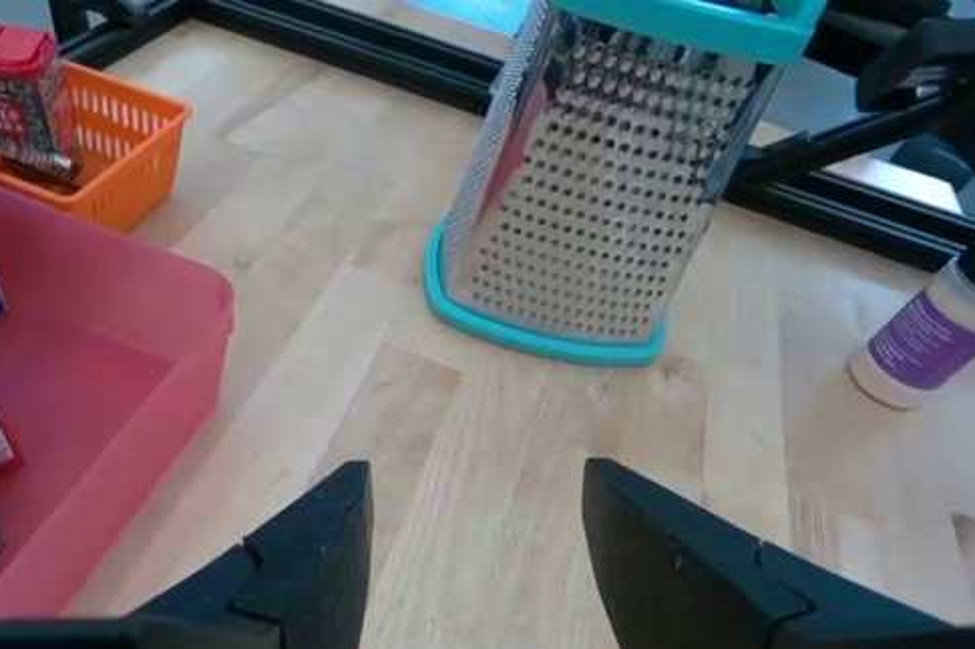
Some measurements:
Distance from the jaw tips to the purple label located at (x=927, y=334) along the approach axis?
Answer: 10 in
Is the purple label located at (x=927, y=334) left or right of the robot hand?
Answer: right
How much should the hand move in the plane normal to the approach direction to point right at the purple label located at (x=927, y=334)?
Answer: right: 11 in; down: 2 in
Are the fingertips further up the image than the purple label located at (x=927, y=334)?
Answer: no
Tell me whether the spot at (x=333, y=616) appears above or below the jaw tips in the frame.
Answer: below
